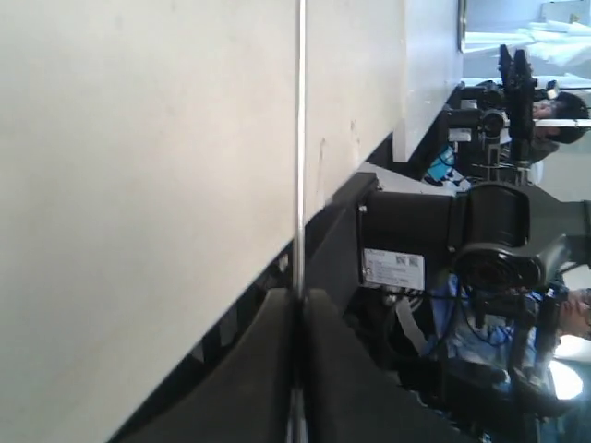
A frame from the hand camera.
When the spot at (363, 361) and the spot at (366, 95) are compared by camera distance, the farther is the spot at (366, 95).
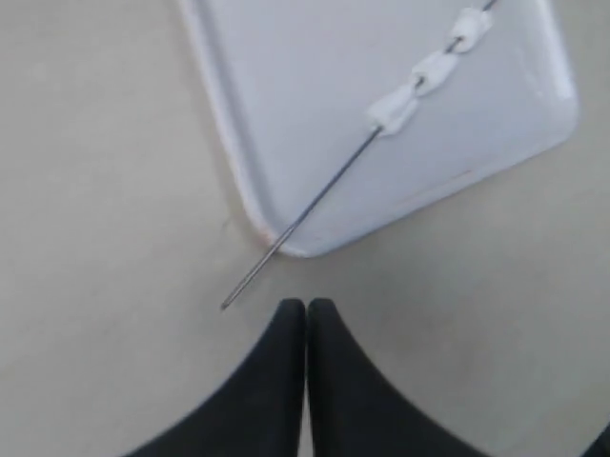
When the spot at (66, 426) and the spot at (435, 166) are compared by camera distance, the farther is the spot at (435, 166).
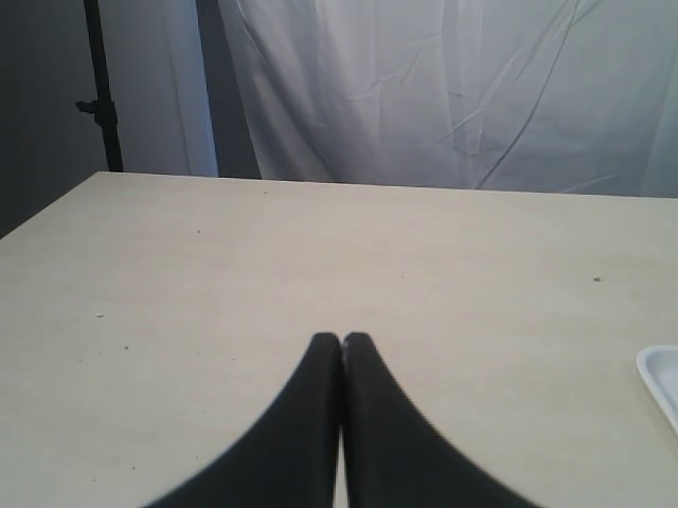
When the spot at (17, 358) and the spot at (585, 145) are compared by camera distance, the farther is the spot at (585, 145).
